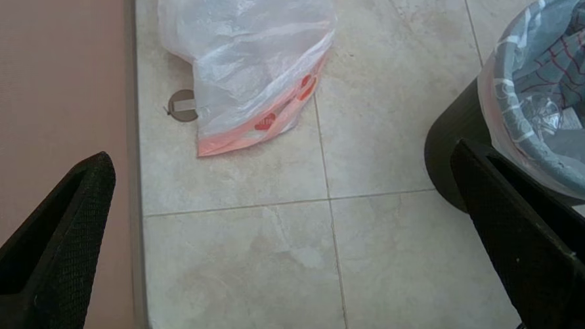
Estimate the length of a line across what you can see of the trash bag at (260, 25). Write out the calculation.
Real size ≈ 26.3 cm
Endpoints: (175, 53), (331, 3)
Size in pixels = √((331 − 175)² + (53 − 3)²) = 164 px
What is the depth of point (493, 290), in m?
0.657
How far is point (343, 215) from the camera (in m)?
0.681
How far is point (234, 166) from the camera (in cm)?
69.3
